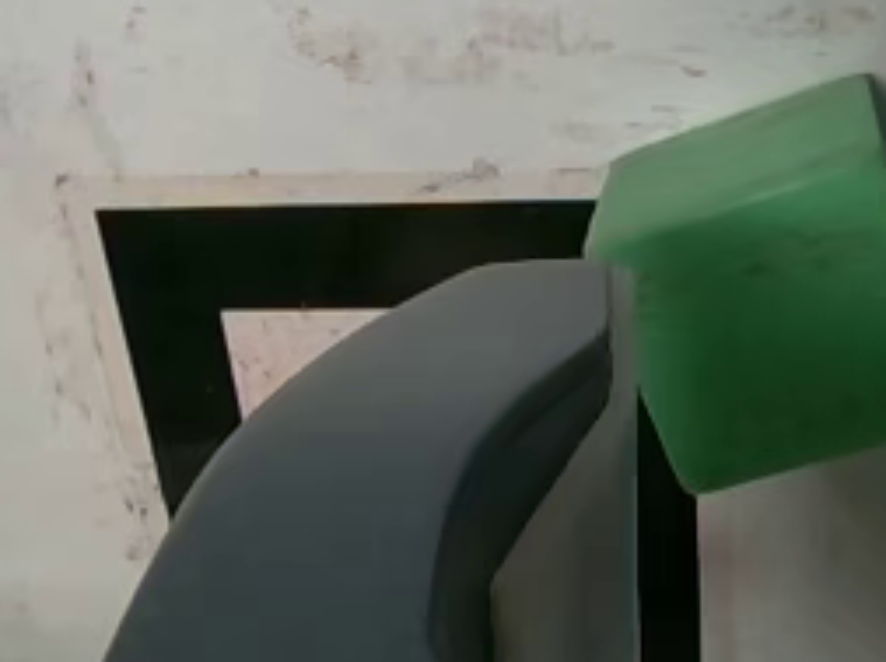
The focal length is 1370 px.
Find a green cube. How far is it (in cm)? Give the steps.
Pixel: (786, 309)
Edge pixels: (718, 125), (813, 459)
Size in the image = sqrt((813 - 718)^2 + (459 - 125)^2) = 347 px
Physical size: about 5.0 cm
Distance from the camera = focal length * physical size / size in the image = 1370 * 5.0 / 347 = 19.7 cm
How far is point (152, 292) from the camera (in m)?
0.232
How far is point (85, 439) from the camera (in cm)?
24.9
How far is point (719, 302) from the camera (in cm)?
18.2
